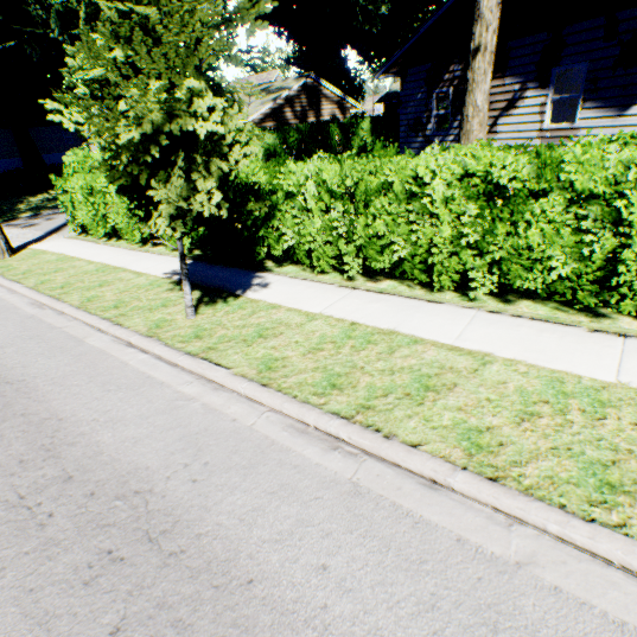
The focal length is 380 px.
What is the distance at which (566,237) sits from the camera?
206 inches

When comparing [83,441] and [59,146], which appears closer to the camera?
[83,441]

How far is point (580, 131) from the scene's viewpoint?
11.3m

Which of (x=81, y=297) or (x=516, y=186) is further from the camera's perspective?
(x=81, y=297)

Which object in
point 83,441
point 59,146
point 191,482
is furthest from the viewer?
point 59,146

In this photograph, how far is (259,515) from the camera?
315 centimetres

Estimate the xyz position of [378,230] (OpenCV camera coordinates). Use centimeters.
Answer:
(107, -154, 680)

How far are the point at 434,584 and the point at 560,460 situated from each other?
1.56 meters

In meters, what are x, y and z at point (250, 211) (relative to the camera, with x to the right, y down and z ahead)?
(-1.69, -2.64, 9.61)

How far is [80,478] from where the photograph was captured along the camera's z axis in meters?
3.73

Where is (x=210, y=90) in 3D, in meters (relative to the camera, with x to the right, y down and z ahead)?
(-1.27, -2.66, 4.58)

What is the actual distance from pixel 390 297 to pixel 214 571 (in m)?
4.90

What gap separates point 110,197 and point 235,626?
13.2m

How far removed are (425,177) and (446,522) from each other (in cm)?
490

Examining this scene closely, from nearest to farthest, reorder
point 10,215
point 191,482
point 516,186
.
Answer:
point 191,482 → point 516,186 → point 10,215

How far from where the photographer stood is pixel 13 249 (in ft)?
42.6

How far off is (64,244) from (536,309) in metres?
14.9

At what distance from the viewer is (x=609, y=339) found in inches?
187

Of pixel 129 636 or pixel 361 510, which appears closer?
pixel 129 636

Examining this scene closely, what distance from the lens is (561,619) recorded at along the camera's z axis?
2280 millimetres

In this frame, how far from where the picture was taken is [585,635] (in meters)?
2.20

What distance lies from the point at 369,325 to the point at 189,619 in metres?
4.14

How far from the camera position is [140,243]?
12963 mm
